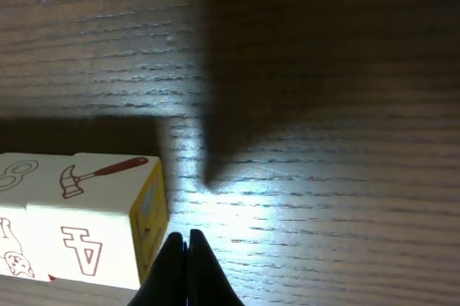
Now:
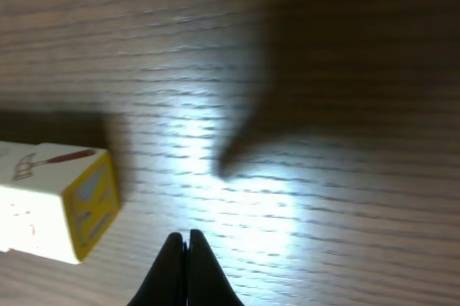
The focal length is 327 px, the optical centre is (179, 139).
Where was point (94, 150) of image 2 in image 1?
[145, 158]
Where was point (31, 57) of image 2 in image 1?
[68, 54]
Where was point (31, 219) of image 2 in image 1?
[89, 242]
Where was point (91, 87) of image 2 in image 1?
[143, 86]
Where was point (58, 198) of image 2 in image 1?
[126, 216]
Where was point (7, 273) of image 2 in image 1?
[19, 300]
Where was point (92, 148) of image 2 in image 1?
[141, 156]
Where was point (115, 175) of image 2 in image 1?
[163, 184]
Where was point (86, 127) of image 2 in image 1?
[133, 133]
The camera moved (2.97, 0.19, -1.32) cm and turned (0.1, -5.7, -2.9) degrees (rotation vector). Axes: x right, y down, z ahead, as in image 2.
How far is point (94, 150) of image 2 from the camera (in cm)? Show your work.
Same point in image 1: (145, 158)
Lens distortion: small
Without the rotation = (145, 158) rotated by (-0.1, 5.7, 2.9) degrees = (177, 158)
Shift in x = 177 - 94 = 83 px
Pixels from centre = 177 - 179 = -2 px
Depth = (focal length * move right - pixels from centre * move ahead) / shift = (327 * 2.97 - (-2) * (-1.32)) / 83 = (971.19 - 2.64) / 83 = 968.55 / 83 = 11.7 cm
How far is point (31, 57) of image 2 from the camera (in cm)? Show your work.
Same point in image 1: (68, 54)
Lens distortion: small
Without the rotation = (68, 54) rotated by (-0.1, 5.7, 2.9) degrees = (107, 52)
Shift in x = 107 - 31 = 76 px
Pixels from centre = 107 - 179 = -72 px
Depth = (focal length * move right - pixels from centre * move ahead) / shift = (327 * 2.97 - (-72) * (-1.32)) / 76 = (971.19 - 95.04) / 76 = 876.15 / 76 = 11.5 cm
